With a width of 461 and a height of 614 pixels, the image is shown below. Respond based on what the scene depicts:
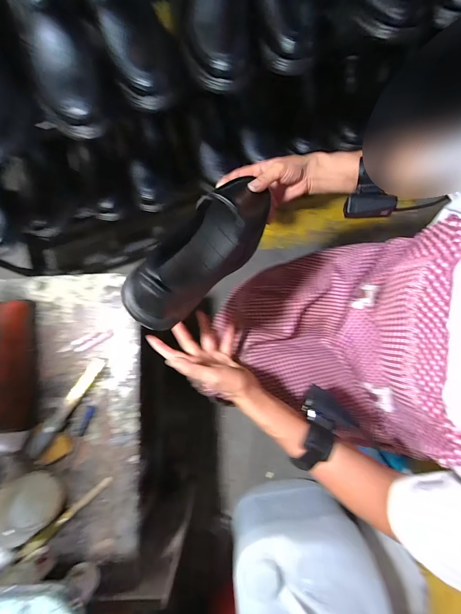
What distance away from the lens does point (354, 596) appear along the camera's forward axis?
1.685ft

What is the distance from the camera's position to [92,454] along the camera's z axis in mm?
492

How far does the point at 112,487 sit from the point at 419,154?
876 mm

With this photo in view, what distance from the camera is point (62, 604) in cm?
28.9

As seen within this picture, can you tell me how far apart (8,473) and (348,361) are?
0.623 meters

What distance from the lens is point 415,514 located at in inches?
10.92

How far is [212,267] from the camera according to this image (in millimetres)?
372

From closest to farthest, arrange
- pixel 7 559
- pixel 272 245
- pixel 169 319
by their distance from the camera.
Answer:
pixel 169 319 → pixel 7 559 → pixel 272 245

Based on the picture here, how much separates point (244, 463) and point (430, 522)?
659mm

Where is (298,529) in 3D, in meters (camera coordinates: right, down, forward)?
(0.144, 0.471, 0.579)

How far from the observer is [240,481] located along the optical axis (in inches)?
32.51

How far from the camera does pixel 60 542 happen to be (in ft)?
1.521

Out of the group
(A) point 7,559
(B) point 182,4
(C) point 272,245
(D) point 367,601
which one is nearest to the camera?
(B) point 182,4

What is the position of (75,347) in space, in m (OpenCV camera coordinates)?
(-0.301, 0.079, 0.532)

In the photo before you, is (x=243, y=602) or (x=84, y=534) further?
(x=243, y=602)

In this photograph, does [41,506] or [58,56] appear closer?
[58,56]

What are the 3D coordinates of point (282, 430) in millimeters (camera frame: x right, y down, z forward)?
(64, 151, 337)

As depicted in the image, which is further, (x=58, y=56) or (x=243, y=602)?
(x=243, y=602)

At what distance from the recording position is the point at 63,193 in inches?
22.98

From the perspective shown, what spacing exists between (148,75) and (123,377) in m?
0.475

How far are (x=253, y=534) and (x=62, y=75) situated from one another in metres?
0.845

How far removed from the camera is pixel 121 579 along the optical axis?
472mm

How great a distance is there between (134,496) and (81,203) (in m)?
0.599
